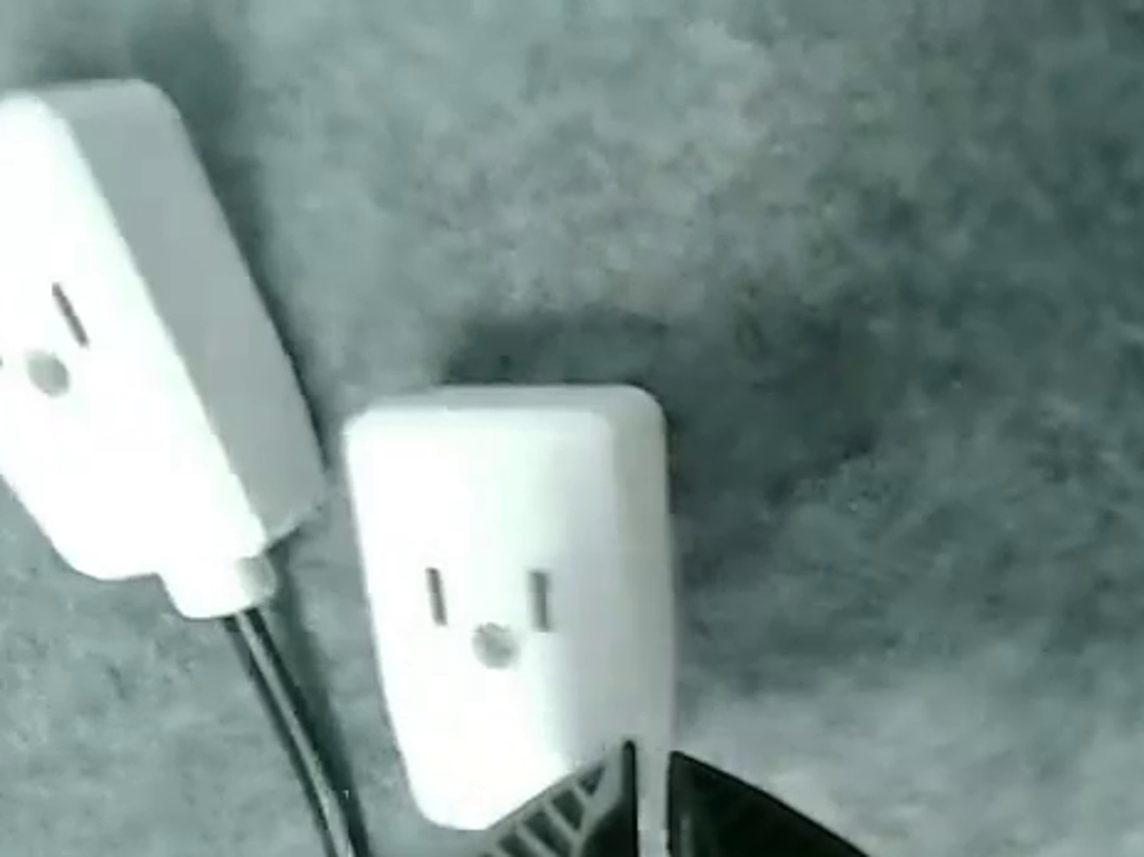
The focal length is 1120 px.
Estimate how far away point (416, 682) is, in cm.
14.5
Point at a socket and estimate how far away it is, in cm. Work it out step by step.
Pixel: (512, 593)
Edge pixels: (371, 615), (674, 602)
Span in pixels = √((674 - 371)² + (615 - 602)²) = 303 px
Real span ≈ 3.9 cm
Distance = focal length × real span / span in pixels = 1120 × 3.9 / 303 = 14.4 cm
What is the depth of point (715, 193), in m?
0.137
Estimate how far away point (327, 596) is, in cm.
17.3
